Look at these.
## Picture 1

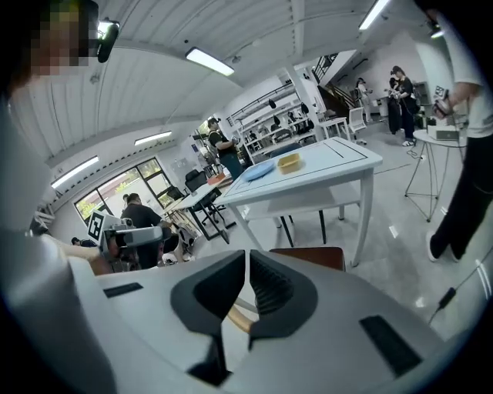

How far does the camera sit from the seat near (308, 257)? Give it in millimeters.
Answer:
487 millimetres.
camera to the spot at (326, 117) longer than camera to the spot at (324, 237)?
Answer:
Yep.
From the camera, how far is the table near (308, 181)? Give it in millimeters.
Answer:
394 millimetres.
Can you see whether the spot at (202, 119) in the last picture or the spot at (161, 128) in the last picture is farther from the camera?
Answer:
The spot at (202, 119) in the last picture.
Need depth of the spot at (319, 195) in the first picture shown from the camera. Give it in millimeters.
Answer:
586 millimetres.
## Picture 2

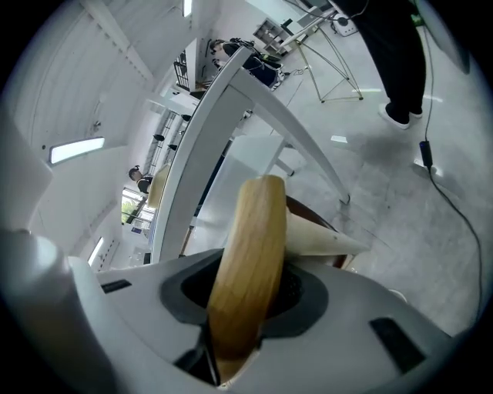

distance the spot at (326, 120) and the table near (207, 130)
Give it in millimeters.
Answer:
1097 millimetres.
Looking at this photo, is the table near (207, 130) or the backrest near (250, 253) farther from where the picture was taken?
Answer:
The table.
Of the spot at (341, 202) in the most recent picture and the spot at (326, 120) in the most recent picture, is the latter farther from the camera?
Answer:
Yep.
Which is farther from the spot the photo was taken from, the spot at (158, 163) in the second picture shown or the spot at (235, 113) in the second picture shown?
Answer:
The spot at (158, 163) in the second picture shown.
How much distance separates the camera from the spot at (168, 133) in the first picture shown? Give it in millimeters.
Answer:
2817 millimetres.
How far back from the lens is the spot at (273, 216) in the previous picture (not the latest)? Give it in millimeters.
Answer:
658 millimetres.
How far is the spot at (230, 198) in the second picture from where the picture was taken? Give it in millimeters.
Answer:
435 millimetres.
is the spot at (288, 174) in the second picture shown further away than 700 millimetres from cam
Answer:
Yep.
